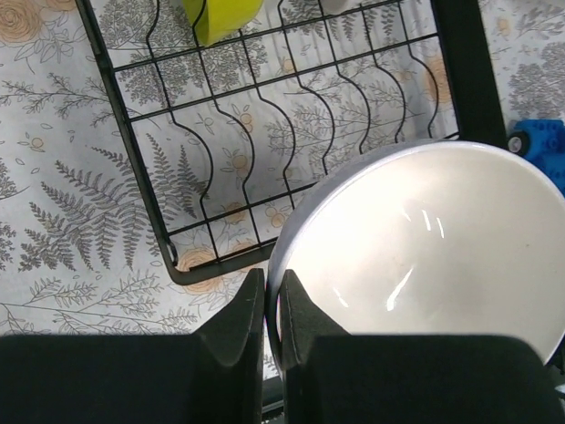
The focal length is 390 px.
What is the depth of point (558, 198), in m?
0.134
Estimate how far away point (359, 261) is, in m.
0.181
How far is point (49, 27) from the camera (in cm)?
29.3
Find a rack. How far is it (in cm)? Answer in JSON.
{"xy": [307, 93], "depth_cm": 34.4}
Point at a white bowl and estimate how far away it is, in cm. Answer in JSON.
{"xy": [431, 248], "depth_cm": 18.1}
